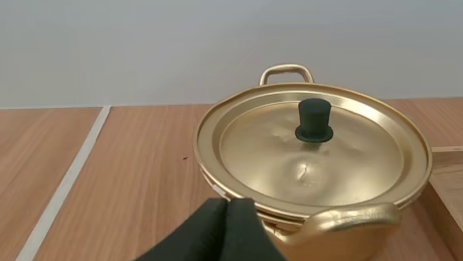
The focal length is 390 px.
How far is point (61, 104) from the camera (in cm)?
48.0
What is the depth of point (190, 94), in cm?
48.8
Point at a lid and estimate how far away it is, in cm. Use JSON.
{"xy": [308, 148], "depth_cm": 27.5}
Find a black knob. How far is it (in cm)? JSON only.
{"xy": [315, 129], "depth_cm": 27.8}
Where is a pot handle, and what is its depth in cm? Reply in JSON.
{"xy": [288, 68], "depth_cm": 37.2}
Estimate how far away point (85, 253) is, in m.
0.289
